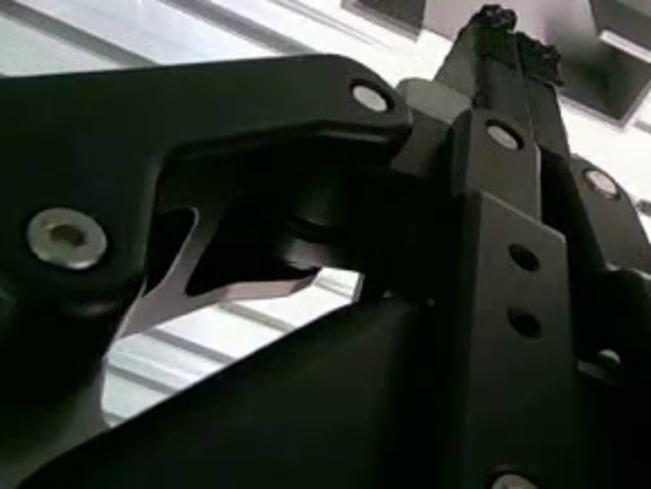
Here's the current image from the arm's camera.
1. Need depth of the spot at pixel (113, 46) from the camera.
16.1 inches
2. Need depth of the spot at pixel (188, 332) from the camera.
20.4 inches
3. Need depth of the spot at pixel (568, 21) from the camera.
14.3 inches
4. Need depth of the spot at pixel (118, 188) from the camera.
3.3 inches
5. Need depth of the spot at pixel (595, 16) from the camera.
13.2 inches
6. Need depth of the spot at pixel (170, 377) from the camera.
21.3 inches
